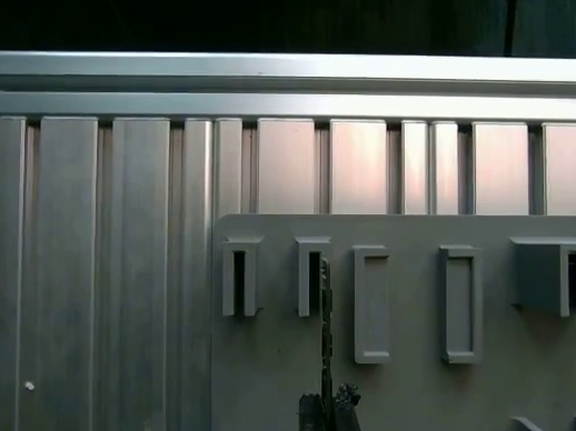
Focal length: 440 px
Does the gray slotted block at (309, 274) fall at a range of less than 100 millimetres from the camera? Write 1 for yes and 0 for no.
0

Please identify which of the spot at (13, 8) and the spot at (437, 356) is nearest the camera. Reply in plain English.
The spot at (437, 356).

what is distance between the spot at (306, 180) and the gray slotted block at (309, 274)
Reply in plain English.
52 millimetres

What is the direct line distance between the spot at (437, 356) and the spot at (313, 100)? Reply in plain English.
That's roughly 152 millimetres.

